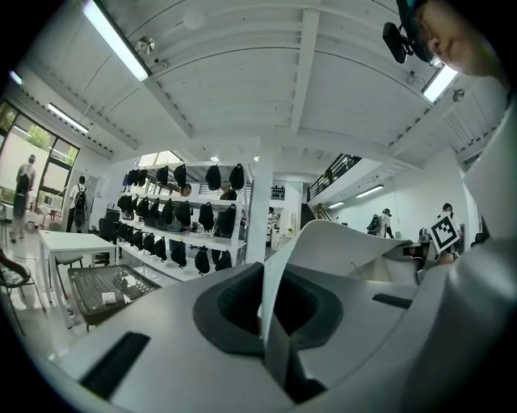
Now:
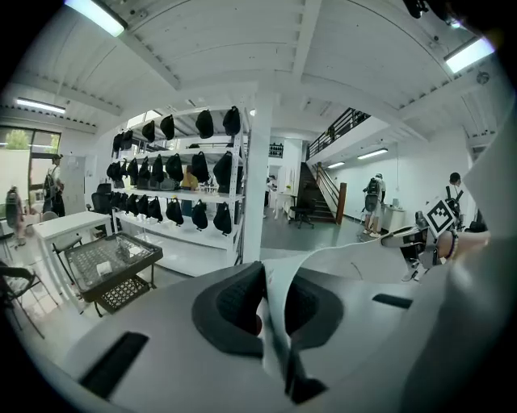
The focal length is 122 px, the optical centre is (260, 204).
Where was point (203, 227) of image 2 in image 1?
[205, 272]
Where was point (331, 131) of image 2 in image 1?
[329, 173]
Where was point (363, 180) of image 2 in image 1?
[364, 218]
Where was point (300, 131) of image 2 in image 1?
[301, 174]
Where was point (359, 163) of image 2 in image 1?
[358, 201]
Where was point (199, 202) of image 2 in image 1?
[203, 248]
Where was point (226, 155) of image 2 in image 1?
[230, 207]
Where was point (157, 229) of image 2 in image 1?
[160, 267]
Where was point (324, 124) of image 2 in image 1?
[322, 166]
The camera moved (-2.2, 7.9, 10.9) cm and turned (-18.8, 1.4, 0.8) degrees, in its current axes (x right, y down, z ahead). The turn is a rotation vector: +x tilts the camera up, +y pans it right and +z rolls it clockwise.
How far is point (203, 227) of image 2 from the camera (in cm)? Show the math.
In image 1: (205, 272)
Lens distortion: too large to triangulate
Depth by eye ≈ 101.7 cm
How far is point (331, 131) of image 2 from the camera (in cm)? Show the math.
In image 1: (329, 173)
Lens distortion: too large to triangulate
Depth by eye ≈ 411.7 cm
